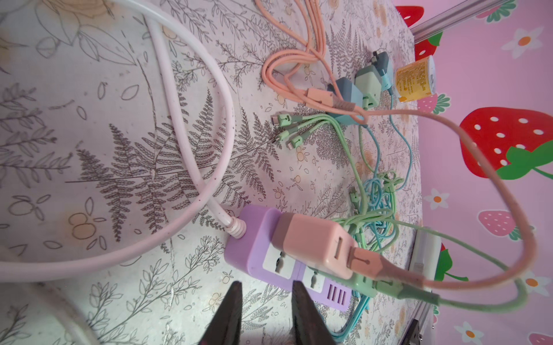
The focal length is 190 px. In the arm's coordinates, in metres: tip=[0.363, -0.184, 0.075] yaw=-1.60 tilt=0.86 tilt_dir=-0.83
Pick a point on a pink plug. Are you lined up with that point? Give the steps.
Pink plug: at (314, 241)
Where the gripper would land if it went straight down: (209, 261)
Error right in the image ≈ 0.035 m
Error up in the image ≈ 0.018 m
Image right, in the arm's axes = (cos(yaw), sin(yaw)) = (cos(-1.60), sin(-1.60)) = (-0.029, -1.000)
Image up, in the arm's axes = (-sin(yaw), cos(yaw)) = (1.000, -0.029)
Move = error right × image right + error up × image up = 0.035 × (-0.029, -1.000) + 0.018 × (1.000, -0.029) = (0.017, -0.036) m
New position = tip + move = (0.363, -0.184) + (0.017, -0.036) = (0.380, -0.220) m
Length of the move = √(0.017² + (-0.036)²) = 0.040 m
Lined up (within 0.02 m)? 0.040 ≥ 0.02, so no
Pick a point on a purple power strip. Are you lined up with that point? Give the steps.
Purple power strip: at (254, 248)
Where the gripper would land if it went straight down: (209, 261)
Error right in the image ≈ 0.019 m
Error up in the image ≈ 0.011 m
Image right, in the arm's axes = (cos(yaw), sin(yaw)) = (cos(-1.60), sin(-1.60)) = (-0.029, -1.000)
Image up, in the arm's axes = (-sin(yaw), cos(yaw)) = (1.000, -0.029)
Move = error right × image right + error up × image up = 0.019 × (-0.029, -1.000) + 0.011 × (1.000, -0.029) = (0.010, -0.019) m
New position = tip + move = (0.363, -0.184) + (0.010, -0.019) = (0.373, -0.203) m
Length of the move = √(0.010² + (-0.019)²) = 0.021 m
Lined up (within 0.02 m)? 0.021 ≥ 0.02, so no
